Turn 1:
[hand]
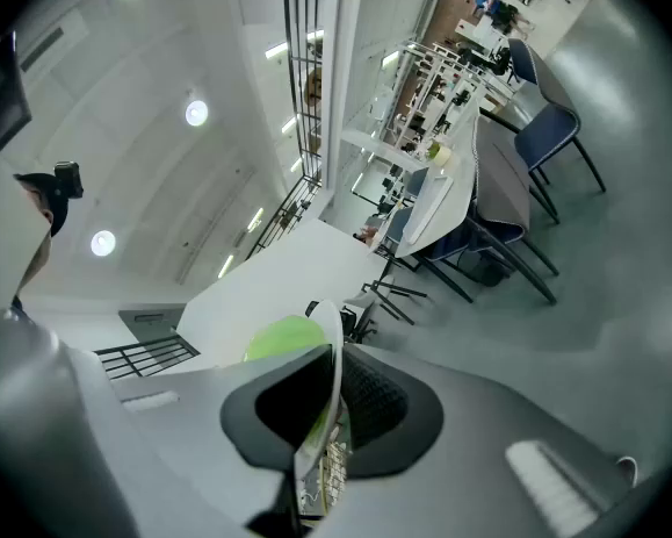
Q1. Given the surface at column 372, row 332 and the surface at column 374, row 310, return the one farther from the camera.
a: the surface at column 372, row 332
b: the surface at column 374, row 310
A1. b

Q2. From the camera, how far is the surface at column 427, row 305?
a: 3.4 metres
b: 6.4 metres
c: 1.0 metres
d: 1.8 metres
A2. d

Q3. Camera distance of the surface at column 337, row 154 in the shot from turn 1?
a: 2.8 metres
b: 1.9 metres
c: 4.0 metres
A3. c

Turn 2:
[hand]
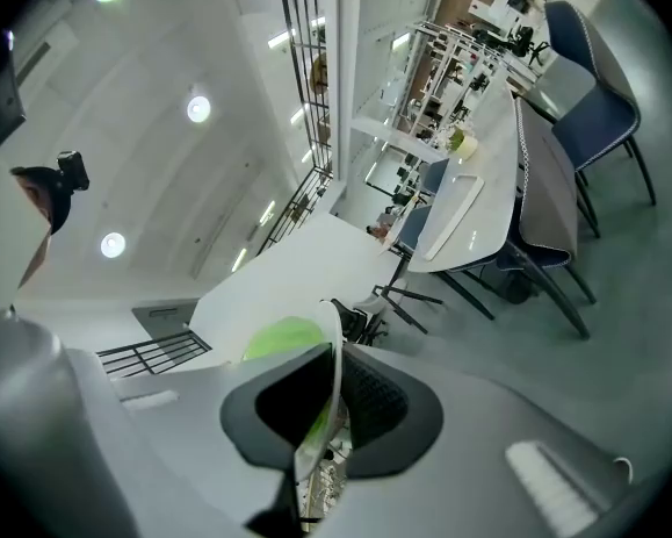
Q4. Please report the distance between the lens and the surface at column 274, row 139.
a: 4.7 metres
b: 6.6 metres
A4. a

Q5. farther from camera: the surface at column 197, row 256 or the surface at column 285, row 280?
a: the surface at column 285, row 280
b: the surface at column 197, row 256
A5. b

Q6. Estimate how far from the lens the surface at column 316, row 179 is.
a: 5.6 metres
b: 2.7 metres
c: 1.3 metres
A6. a

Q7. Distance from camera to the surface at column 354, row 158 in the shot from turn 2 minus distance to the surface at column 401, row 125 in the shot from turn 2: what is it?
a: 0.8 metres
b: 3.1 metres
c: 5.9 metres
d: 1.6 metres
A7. d

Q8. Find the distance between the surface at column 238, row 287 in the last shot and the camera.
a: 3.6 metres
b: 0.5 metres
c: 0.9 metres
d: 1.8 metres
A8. a

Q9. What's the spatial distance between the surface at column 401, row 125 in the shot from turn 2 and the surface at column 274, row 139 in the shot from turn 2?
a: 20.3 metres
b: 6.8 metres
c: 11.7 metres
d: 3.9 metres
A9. d

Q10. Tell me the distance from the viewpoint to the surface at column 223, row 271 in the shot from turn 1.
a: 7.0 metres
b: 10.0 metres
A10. a

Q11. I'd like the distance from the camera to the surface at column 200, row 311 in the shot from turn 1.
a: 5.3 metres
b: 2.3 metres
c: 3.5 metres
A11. c

